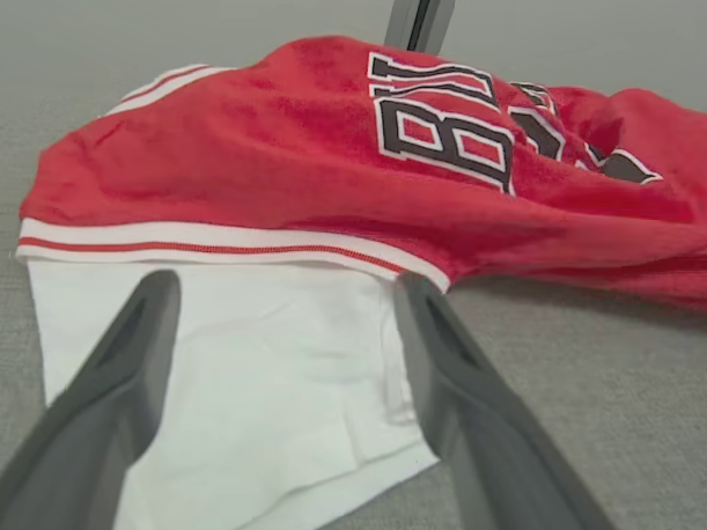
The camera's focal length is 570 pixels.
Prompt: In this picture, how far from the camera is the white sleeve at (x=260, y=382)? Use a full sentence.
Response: The white sleeve at (x=260, y=382) sits 7.0 in from the camera.

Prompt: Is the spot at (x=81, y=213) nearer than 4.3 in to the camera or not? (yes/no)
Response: No.

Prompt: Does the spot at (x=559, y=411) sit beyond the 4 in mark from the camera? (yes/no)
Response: Yes.

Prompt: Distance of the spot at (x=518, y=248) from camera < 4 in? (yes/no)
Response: No.

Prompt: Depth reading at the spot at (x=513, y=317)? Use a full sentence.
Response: The spot at (x=513, y=317) is at a depth of 9.0 in.

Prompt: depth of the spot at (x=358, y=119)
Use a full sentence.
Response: Along the camera's viewing axis, the spot at (x=358, y=119) is 8.9 in out.

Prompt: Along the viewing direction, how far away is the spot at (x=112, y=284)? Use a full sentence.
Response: The distance between the camera and the spot at (x=112, y=284) comes out to 7.8 in.

